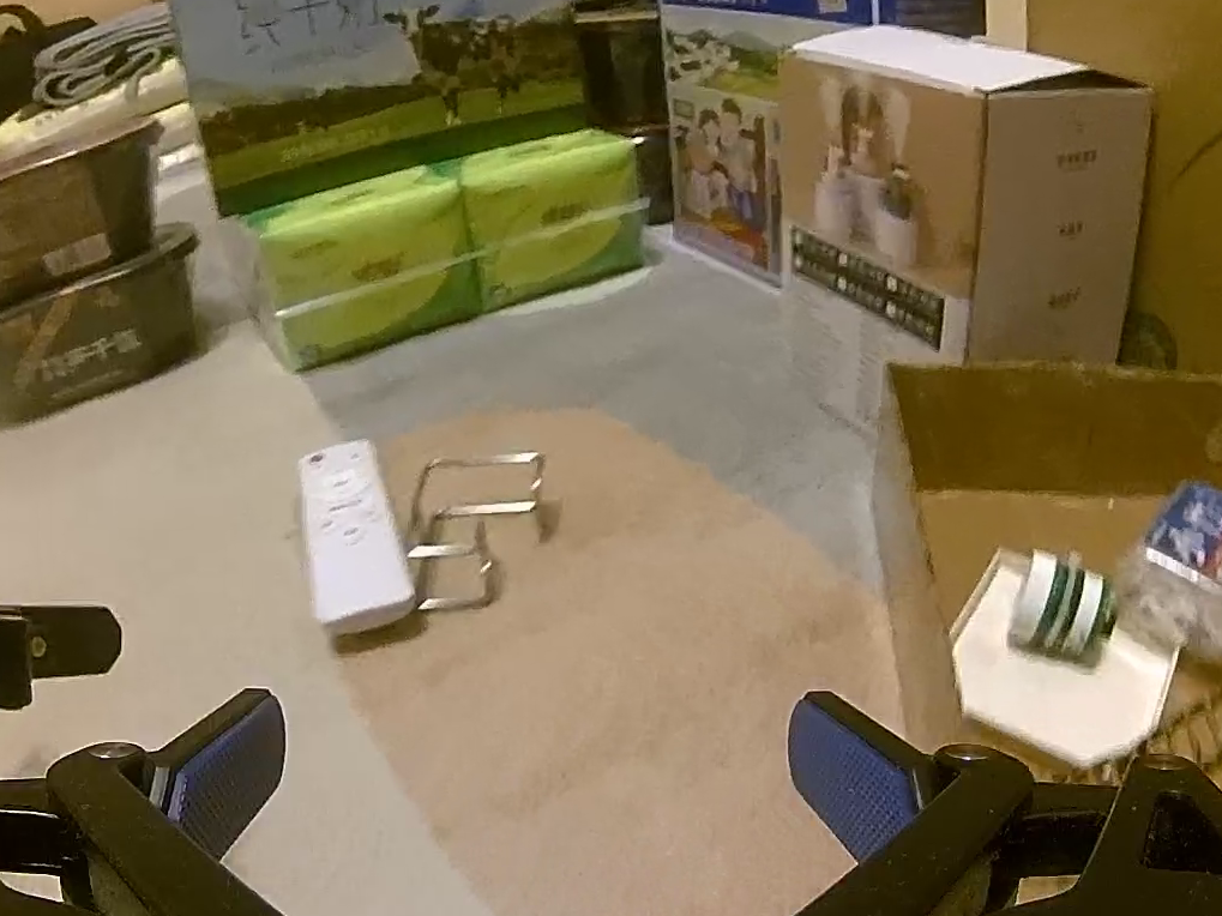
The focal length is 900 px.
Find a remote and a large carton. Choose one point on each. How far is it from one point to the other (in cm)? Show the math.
Remote: pixel (356, 559), depth ≈ 36.3 cm
Large carton: pixel (1009, 456), depth ≈ 35.4 cm
Offset across the image ≈ 28.4 cm
Depth offset = 36.3 - 35.4 = 0.9 cm
Total distance = √(offset across the image² + depth offset²) = √(28.4² + 0.9²) = 28.4 cm
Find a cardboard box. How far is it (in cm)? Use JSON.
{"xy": [962, 186], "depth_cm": 30.8}
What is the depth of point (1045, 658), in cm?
28.5
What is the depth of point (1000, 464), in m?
0.36
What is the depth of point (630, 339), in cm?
53.7
